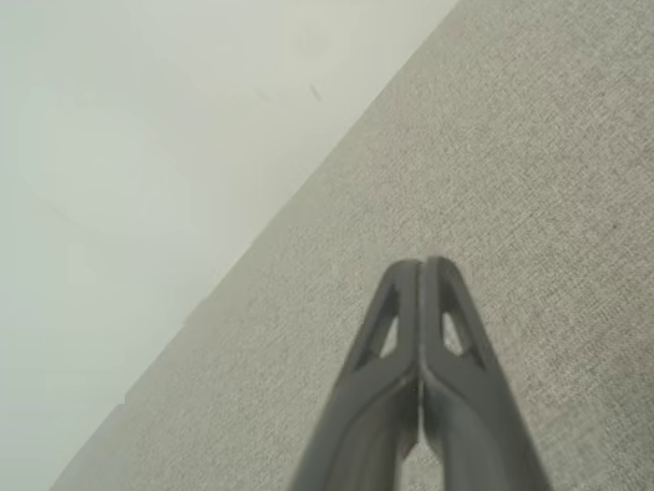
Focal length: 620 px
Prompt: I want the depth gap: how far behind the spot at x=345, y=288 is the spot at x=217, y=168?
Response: 37.7 cm.

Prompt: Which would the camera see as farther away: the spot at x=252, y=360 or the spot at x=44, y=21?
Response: The spot at x=44, y=21.

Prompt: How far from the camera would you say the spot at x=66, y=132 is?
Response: 66.1 cm.

